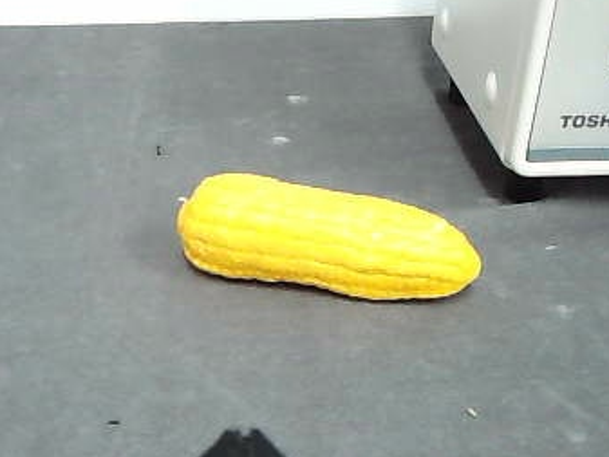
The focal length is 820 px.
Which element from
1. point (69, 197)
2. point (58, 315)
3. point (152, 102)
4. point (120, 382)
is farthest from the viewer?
point (152, 102)

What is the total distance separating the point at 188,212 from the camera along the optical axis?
36.9 cm

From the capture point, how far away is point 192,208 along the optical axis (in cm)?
36.9

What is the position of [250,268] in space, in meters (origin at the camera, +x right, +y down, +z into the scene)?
(-0.024, 0.018, 0.364)

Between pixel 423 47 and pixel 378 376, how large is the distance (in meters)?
0.414

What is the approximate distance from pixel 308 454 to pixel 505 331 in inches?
4.40

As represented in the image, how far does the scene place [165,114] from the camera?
55.5cm

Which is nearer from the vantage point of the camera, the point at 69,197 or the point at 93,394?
the point at 93,394

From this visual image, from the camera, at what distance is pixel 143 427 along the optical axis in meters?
0.293

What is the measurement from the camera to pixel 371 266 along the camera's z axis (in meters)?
0.353

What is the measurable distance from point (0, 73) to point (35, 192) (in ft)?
0.680

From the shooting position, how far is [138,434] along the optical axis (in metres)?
0.290

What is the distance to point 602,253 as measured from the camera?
406mm

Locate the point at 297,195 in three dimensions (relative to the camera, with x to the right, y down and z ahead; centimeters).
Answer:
(-0.3, -1.4, 36.5)

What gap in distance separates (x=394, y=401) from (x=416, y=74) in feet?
1.206

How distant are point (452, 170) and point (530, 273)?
0.111m

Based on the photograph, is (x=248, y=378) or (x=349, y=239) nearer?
(x=248, y=378)

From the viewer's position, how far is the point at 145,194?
0.453 meters

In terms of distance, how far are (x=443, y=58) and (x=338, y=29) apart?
7.10 inches

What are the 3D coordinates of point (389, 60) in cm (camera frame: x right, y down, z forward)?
(6.5, -12.9, 65.5)

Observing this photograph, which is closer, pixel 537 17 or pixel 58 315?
pixel 58 315

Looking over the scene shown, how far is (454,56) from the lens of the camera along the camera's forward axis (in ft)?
1.746

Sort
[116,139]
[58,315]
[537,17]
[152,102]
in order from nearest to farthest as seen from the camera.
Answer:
[58,315] < [537,17] < [116,139] < [152,102]
